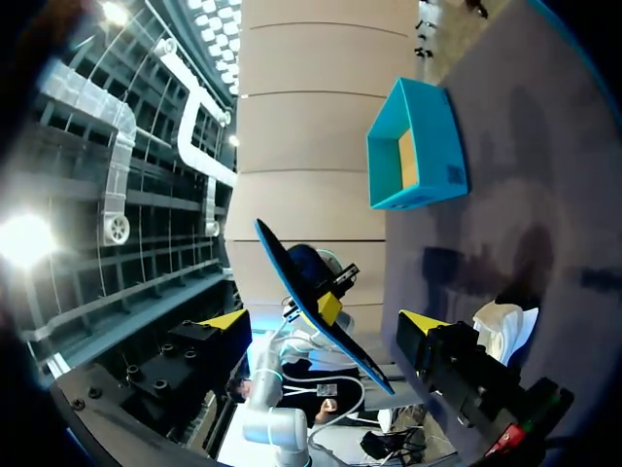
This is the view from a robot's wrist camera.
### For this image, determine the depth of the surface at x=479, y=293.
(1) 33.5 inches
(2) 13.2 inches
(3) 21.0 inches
2

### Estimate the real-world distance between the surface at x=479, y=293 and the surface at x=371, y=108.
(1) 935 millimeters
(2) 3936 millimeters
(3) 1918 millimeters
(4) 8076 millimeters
3

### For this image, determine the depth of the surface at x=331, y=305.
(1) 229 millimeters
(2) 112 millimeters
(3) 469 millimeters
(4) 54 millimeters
1

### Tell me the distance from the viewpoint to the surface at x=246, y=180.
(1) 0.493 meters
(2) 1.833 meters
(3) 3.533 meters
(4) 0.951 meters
2

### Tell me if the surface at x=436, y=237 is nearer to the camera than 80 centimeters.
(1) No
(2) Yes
2

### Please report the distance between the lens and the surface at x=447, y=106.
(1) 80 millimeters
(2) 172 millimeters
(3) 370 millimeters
3

